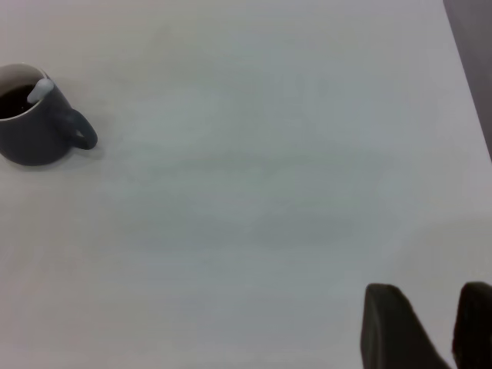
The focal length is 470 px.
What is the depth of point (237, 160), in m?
0.56
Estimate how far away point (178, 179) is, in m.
0.54
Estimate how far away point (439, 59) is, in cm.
64.4
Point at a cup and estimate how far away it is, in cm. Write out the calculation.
Position in the image: (34, 139)
Endpoints: (48, 76), (48, 164)
Size in pixels = 164 − 76 = 88 px
Real size ≈ 10.6 cm
Depth = focal length × real size ÷ size in pixels = 470 × 10.6 ÷ 88 = 56.6 cm
